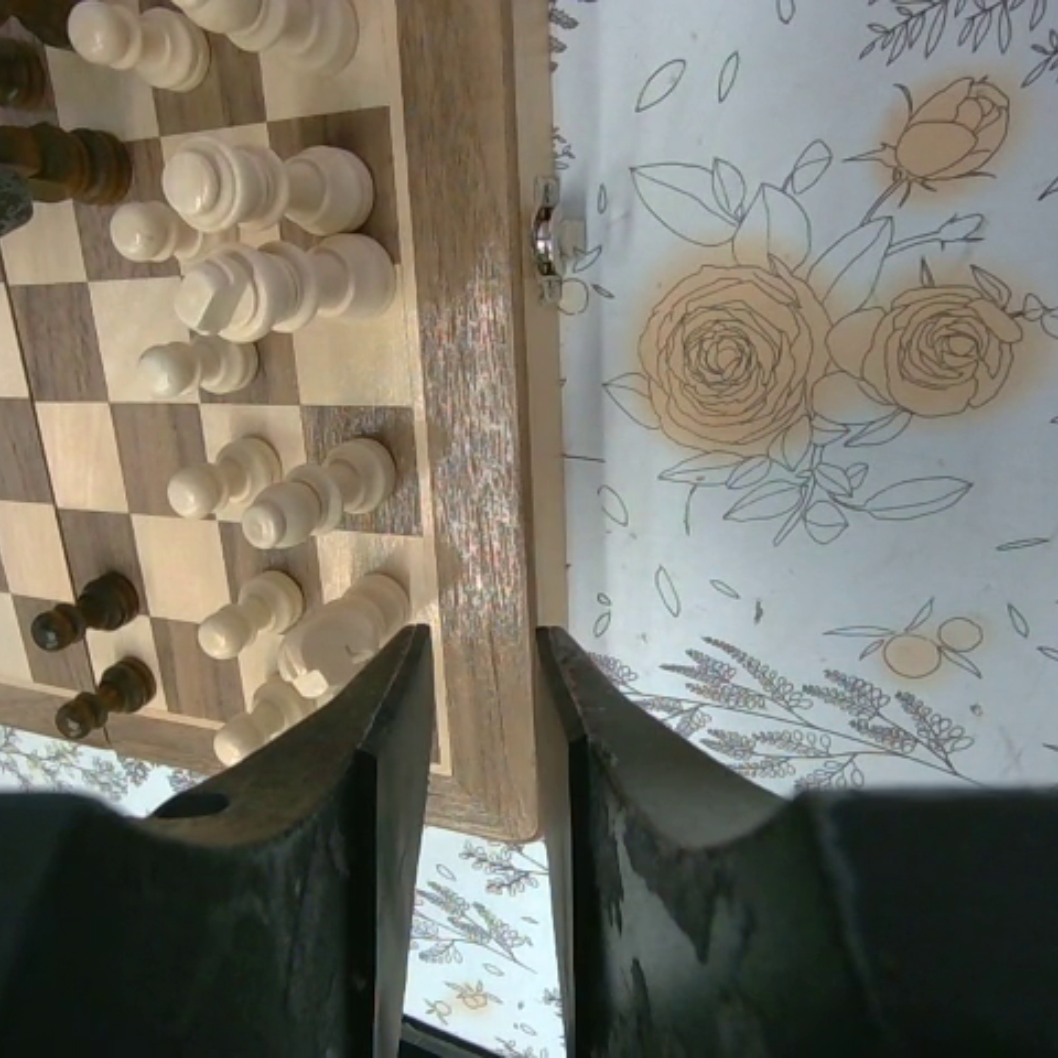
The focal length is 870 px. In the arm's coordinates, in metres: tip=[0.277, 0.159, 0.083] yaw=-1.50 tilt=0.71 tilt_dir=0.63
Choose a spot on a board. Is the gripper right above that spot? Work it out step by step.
Board: pixel (25, 486)
Where the gripper would land: (601, 540)
Offset right in the picture ≈ -0.165 m
Offset up in the picture ≈ 0.005 m
Picture right, in the arm's axes = (cos(yaw), sin(yaw)) = (cos(-1.50), sin(-1.50)) = (0.071, -0.997)
Picture up, in the arm's axes = (-sin(yaw), cos(yaw)) = (0.997, 0.071)
Move = offset right × picture right + offset up × picture up = -0.165 × (0.071, -0.997) + 0.005 × (0.997, 0.071) = (-0.007, 0.165) m
Goal = tip + move = (0.277, 0.159) + (-0.007, 0.165) = (0.270, 0.324) m
Length of the move = √((-0.007)² + 0.165²) = 0.165 m
Lined up (within 0.02 m)? 0.165 ≥ 0.02, so no
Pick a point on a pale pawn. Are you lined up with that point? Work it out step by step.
Pale pawn: pixel (245, 468)
Where the gripper would land: (601, 540)
Offset right in the picture ≈ -0.077 m
Offset up in the picture ≈ 0.018 m
Picture right, in the arm's axes = (cos(yaw), sin(yaw)) = (cos(-1.50), sin(-1.50)) = (0.071, -0.997)
Picture up, in the arm's axes = (-sin(yaw), cos(yaw)) = (0.997, 0.071)
Move = offset right × picture right + offset up × picture up = -0.077 × (0.071, -0.997) + 0.018 × (0.997, 0.071) = (0.012, 0.078) m
Goal = tip + move = (0.277, 0.159) + (0.012, 0.078) = (0.289, 0.237) m
Length of the move = √(0.012² + 0.078²) = 0.079 m
Lined up (within 0.02 m)? 0.079 ≥ 0.02, so no
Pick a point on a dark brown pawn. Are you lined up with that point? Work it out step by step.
Dark brown pawn: pixel (128, 684)
Where the gripper would land: (601, 540)
Offset right in the picture ≈ -0.130 m
Offset up in the picture ≈ -0.050 m
Picture right, in the arm's axes = (cos(yaw), sin(yaw)) = (cos(-1.50), sin(-1.50)) = (0.071, -0.997)
Picture up, in the arm's axes = (-sin(yaw), cos(yaw)) = (0.997, 0.071)
Move = offset right × picture right + offset up × picture up = -0.130 × (0.071, -0.997) + (-0.050) × (0.997, 0.071) = (-0.059, 0.126) m
Goal = tip + move = (0.277, 0.159) + (-0.059, 0.126) = (0.218, 0.285) m
Length of the move = √((-0.059)² + 0.126²) = 0.139 m
Lined up (within 0.02 m)? 0.139 ≥ 0.02, so no
